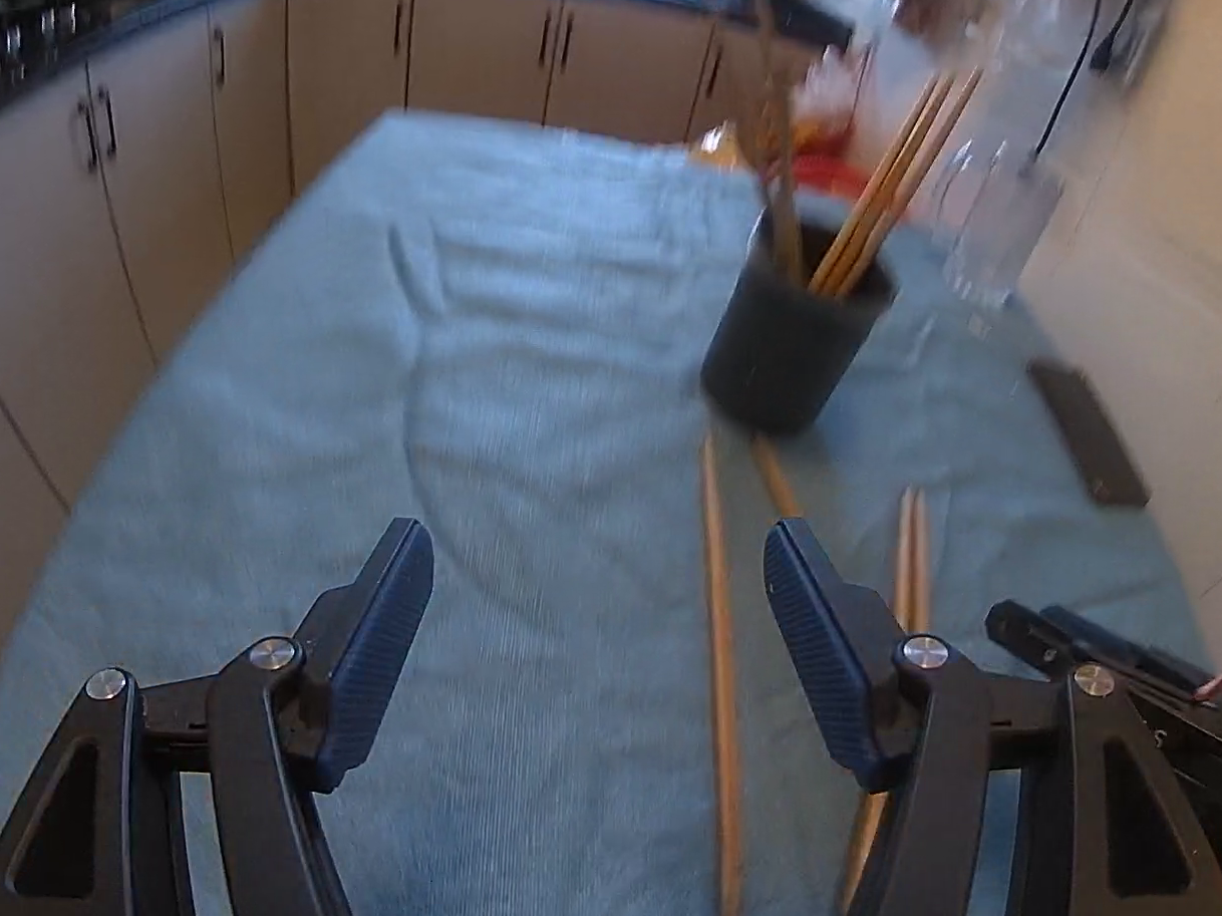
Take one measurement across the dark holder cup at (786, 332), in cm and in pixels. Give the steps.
True size ≈ 7.2 cm
Opposite edges: (726, 307), (852, 361)
Apparent size = sqrt((852 - 726)^2 + (361 - 307)^2) = 137 px
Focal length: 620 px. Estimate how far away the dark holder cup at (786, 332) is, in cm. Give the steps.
Distance = focal length * true size / apparent size = 620 * 7.2 / 137 = 32.6 cm
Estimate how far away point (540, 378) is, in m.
0.335
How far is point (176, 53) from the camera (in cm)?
87.3
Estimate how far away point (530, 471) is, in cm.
28.6
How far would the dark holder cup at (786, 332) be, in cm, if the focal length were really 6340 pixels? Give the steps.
Distance = focal length * true size / apparent size = 6340 * 7.2 / 137 = 333.2 cm
